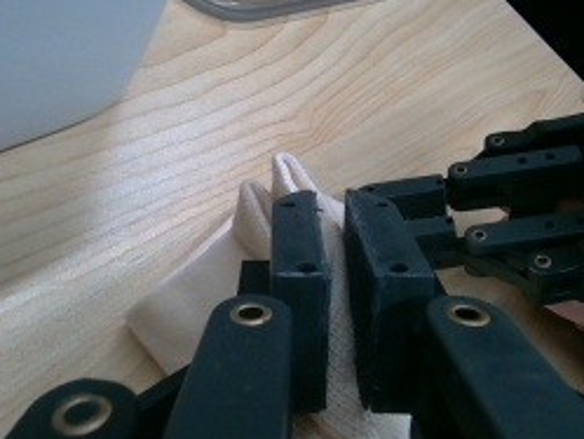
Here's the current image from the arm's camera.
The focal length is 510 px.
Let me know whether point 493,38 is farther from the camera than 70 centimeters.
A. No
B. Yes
A. No
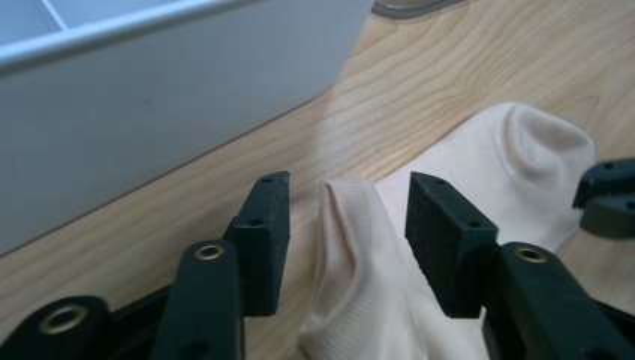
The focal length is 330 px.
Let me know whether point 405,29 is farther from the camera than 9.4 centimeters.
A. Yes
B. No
A. Yes
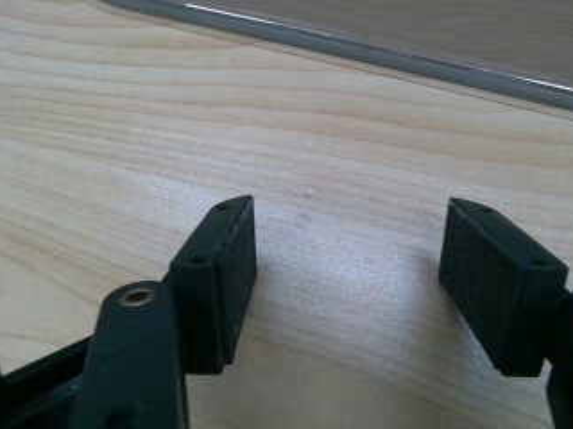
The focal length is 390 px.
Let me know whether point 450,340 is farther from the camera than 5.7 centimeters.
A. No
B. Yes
B. Yes
